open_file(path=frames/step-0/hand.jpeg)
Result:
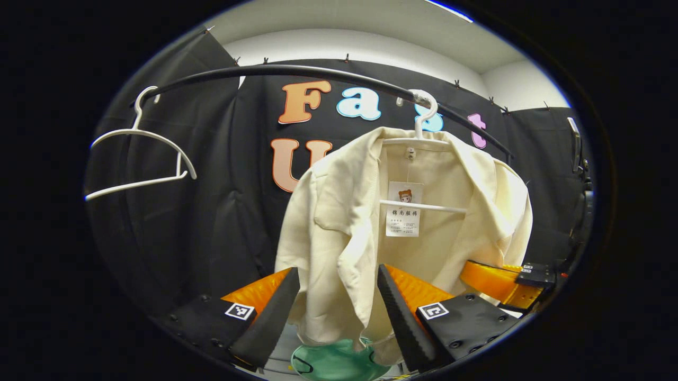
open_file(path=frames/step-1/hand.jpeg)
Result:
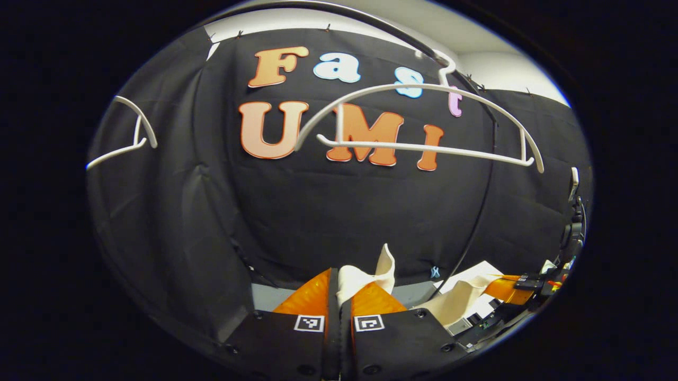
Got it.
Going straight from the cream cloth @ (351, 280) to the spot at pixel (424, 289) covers 149.5 cm.
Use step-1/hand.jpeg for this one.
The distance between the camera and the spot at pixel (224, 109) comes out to 58.5 cm.
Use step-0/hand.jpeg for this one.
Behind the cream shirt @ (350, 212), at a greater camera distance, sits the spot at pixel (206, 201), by 41.3 cm.
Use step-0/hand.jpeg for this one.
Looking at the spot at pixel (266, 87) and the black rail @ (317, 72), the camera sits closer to the black rail @ (317, 72).
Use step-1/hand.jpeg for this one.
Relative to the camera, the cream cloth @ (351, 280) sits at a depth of 11.2 cm.
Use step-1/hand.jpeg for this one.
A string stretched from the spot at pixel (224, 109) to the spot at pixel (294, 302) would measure 90.4 cm.
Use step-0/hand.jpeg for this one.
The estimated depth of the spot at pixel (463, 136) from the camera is 72.4 cm.
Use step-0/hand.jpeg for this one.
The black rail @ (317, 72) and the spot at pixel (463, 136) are 94.5 cm apart.
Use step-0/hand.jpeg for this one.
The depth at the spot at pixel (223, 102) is 65.0 cm.
